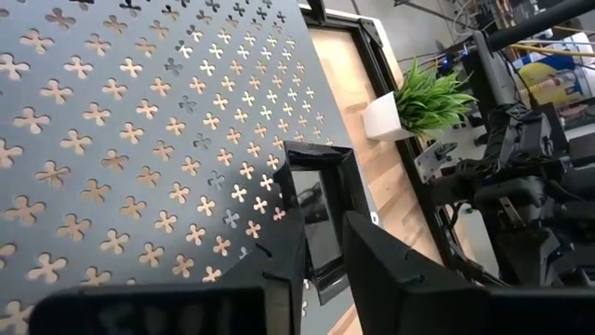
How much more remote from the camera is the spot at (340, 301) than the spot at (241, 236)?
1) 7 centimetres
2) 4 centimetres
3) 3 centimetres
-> 3)
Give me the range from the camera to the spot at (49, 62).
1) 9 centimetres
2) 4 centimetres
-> 1)
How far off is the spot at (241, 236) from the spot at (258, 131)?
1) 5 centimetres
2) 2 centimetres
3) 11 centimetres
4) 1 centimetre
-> 1)
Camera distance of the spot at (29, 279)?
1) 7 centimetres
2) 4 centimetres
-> 1)
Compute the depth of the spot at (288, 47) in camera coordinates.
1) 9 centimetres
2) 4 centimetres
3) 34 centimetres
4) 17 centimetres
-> 4)
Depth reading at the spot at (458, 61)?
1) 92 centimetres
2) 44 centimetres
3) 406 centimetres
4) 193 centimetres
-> 1)
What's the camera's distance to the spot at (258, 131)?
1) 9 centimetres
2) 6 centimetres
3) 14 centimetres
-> 3)
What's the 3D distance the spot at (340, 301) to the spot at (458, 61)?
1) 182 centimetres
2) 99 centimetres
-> 2)
